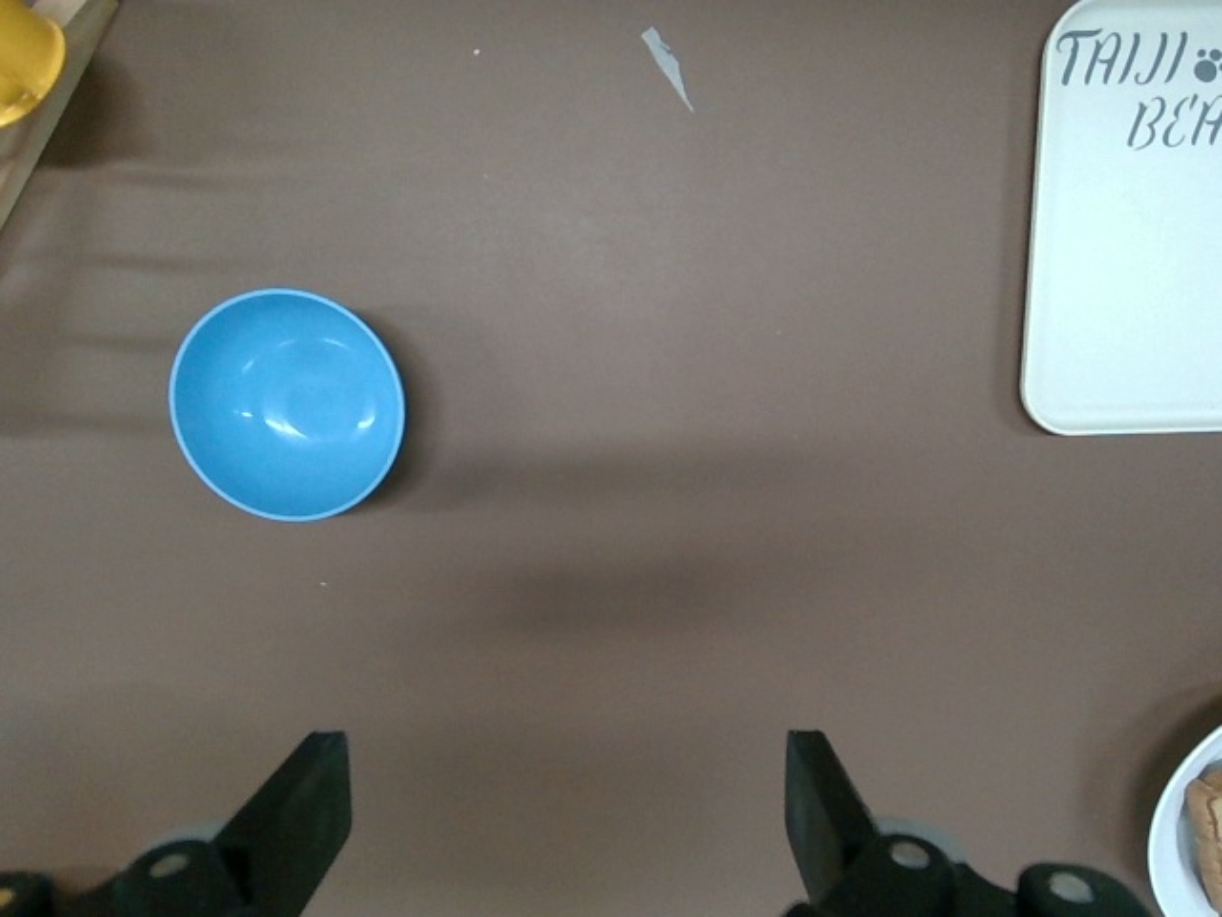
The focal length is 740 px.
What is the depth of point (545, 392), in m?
0.479
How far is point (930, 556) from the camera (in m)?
0.503
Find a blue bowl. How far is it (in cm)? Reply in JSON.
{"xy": [287, 390], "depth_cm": 46.4}
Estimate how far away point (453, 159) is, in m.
0.454
